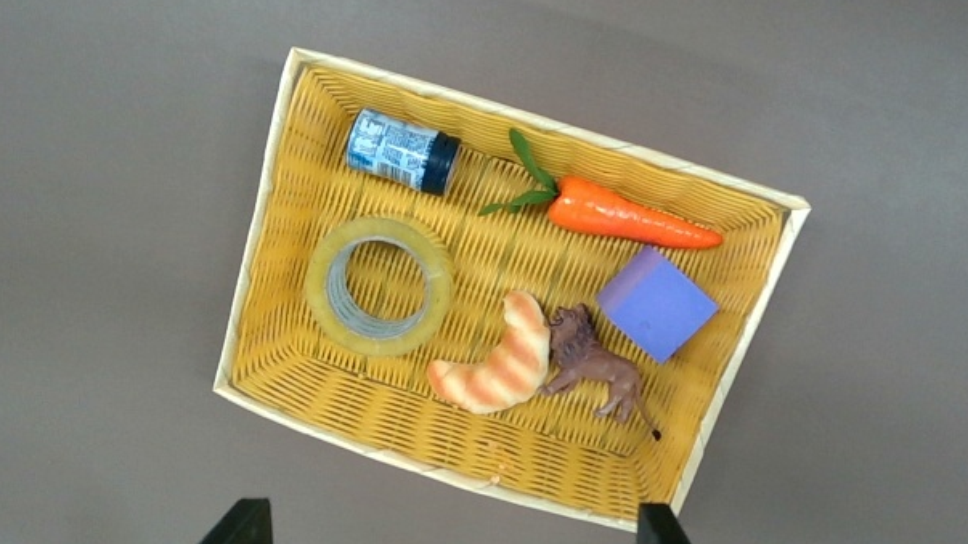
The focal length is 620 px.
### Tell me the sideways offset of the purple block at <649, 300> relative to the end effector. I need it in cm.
right 12.4

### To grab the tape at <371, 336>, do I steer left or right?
left

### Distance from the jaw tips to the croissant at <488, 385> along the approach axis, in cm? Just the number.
34.3

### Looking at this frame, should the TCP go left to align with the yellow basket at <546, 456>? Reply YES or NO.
NO

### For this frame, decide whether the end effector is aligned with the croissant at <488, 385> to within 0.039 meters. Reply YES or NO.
NO

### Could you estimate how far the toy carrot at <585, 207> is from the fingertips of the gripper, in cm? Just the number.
34.6

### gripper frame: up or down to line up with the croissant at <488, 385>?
down

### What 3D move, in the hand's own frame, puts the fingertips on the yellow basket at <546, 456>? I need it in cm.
right 5.3; down 12.5; forward 36.0

